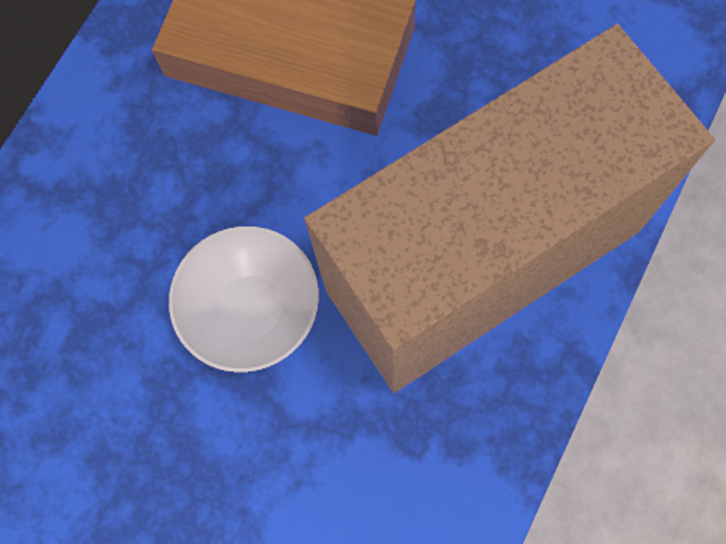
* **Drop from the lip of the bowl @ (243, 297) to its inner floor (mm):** 34 mm
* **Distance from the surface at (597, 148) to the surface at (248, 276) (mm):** 329 mm
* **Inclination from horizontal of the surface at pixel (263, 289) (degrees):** 0°
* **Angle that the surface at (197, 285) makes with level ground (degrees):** 43°
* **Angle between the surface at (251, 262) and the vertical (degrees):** 53°
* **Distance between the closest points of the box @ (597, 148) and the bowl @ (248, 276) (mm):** 5 mm
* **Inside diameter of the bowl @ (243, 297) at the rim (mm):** 119 mm
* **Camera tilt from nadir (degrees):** 16°
